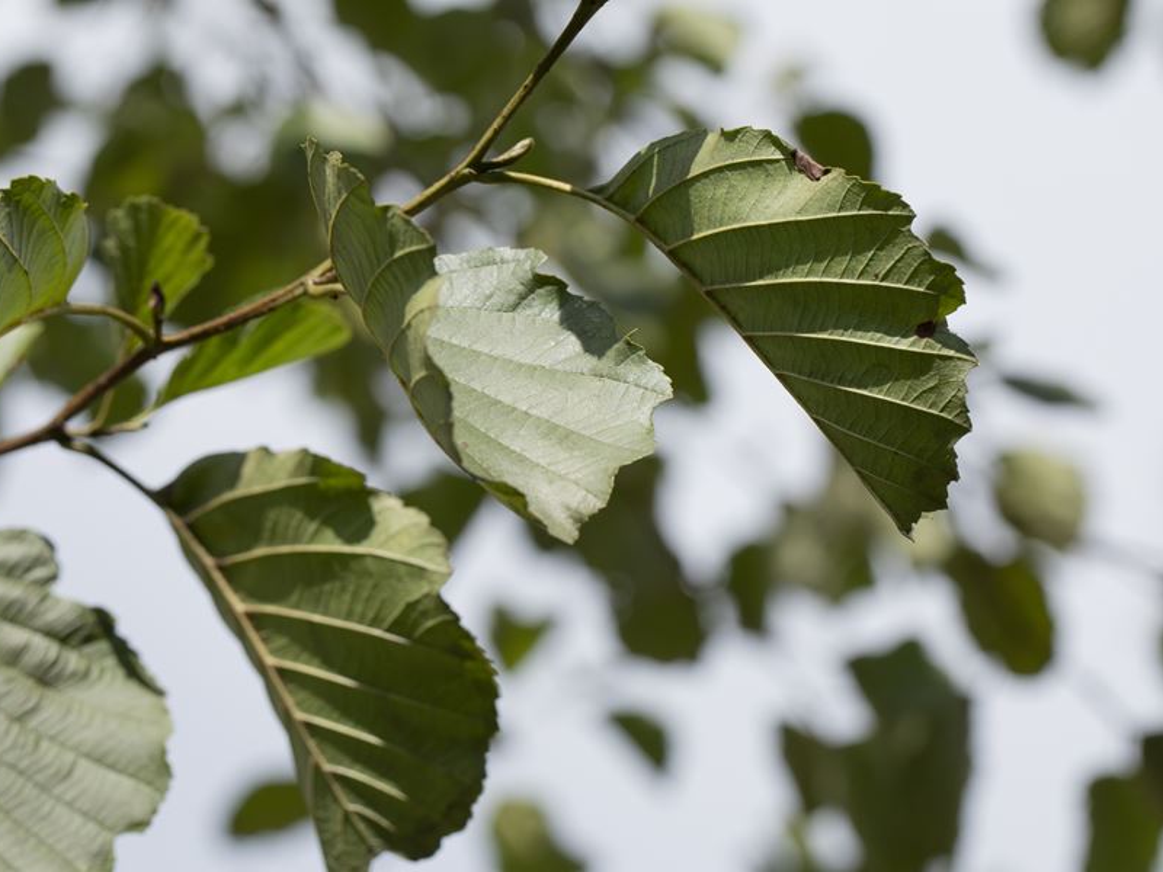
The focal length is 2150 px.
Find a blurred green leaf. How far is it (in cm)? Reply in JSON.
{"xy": [259, 348], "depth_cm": 36.3}
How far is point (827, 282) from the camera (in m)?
0.301
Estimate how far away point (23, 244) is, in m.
0.302
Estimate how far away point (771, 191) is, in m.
0.299
